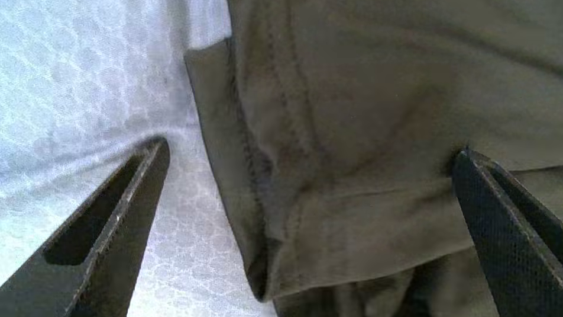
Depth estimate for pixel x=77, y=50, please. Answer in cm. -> 11.0 centimeters
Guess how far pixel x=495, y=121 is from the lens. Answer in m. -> 0.095 meters
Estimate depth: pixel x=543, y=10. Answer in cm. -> 9.0 centimeters
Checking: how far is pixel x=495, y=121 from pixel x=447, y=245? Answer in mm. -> 34 millimeters
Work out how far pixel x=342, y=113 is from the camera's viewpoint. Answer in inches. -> 3.5 inches
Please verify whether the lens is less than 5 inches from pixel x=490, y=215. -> yes
